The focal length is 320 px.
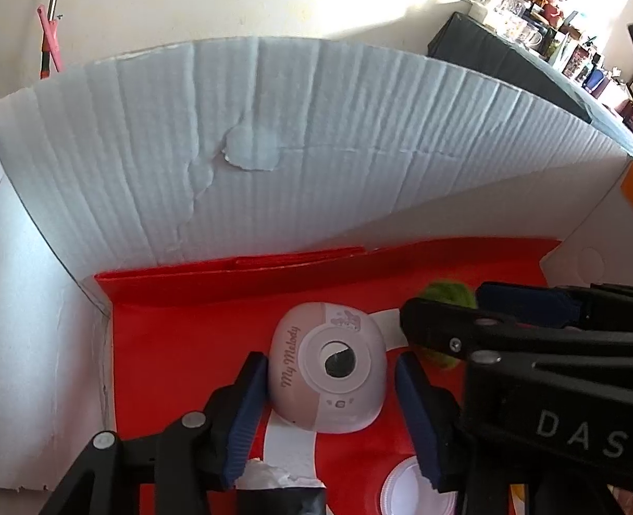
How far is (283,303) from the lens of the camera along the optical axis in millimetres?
140

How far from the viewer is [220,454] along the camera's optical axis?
63 millimetres

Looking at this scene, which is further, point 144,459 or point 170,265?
point 170,265

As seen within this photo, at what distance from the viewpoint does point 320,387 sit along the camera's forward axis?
0.09 m

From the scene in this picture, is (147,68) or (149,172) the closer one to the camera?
(147,68)

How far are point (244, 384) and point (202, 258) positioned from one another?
0.175ft

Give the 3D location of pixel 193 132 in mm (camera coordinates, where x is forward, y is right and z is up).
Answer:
(77, -34, 34)

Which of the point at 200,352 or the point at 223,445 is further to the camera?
the point at 200,352

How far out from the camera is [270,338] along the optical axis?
13.1 cm

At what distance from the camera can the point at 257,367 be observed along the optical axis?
100 mm

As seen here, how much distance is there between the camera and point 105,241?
3.71 inches

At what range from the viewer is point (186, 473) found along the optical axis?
0.05 m

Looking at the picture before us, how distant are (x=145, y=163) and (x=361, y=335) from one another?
8.7 cm

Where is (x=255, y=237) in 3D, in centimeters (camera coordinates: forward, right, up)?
(11.8, -2.3, 0.8)

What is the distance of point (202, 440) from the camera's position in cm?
6.6

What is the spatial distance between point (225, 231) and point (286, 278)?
0.04m

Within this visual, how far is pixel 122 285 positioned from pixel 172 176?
5.6 cm
